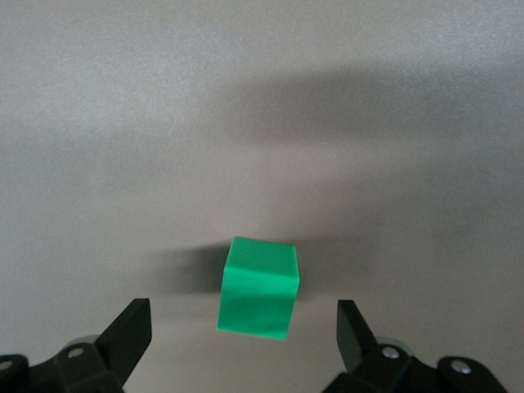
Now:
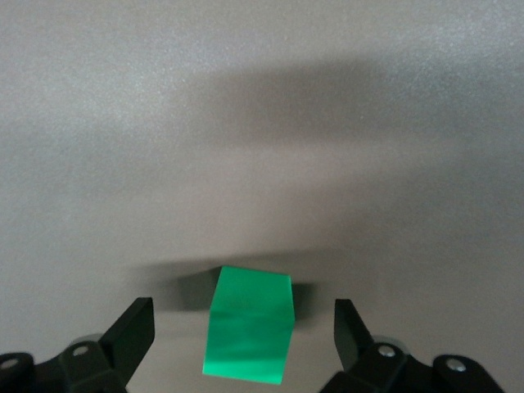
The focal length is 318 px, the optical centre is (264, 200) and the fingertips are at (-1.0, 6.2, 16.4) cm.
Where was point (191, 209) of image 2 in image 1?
[205, 199]
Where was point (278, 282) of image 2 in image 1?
[284, 251]
